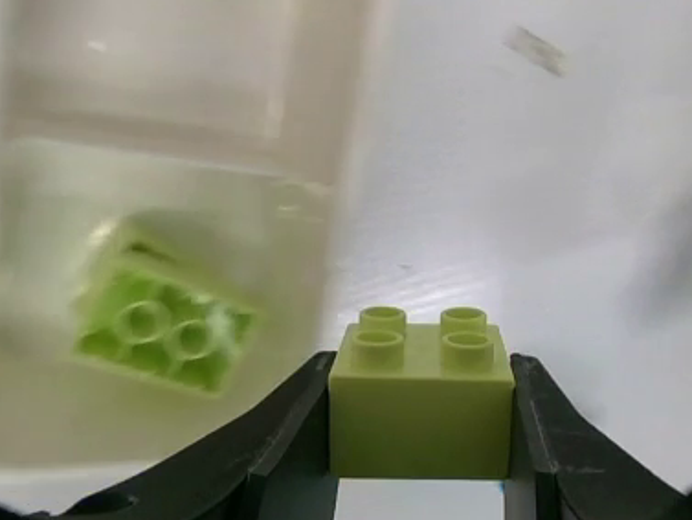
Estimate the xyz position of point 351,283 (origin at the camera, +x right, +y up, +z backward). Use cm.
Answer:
(0.3, -1.0, -29.3)

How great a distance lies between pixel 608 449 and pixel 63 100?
0.662 feet

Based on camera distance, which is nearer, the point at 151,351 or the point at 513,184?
the point at 151,351

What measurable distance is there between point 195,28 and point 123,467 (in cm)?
13.8

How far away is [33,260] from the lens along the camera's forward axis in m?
0.244

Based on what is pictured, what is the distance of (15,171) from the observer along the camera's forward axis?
234 millimetres

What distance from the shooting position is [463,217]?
11.96 inches

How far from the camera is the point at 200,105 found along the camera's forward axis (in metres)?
0.249

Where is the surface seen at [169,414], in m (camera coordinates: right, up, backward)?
(-0.053, -0.047, -0.227)

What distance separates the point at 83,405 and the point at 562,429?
16.5cm

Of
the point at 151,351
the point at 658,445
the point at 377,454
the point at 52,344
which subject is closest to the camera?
the point at 377,454

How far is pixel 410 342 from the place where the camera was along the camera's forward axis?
0.450ft

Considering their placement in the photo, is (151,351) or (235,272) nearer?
(151,351)

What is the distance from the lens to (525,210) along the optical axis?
31.5 cm

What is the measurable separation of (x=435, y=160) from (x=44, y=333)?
0.508ft

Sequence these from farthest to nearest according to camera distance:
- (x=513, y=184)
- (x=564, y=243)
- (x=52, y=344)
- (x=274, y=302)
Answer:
(x=564, y=243), (x=513, y=184), (x=274, y=302), (x=52, y=344)

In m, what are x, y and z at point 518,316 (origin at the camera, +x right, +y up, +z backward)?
(0.081, -0.027, -0.331)

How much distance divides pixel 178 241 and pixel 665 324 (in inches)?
10.25

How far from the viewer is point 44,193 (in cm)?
23.9

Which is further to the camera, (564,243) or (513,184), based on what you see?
(564,243)

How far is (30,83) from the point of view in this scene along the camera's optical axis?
0.755 feet

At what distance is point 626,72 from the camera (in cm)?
31.4

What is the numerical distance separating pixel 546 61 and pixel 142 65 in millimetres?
159
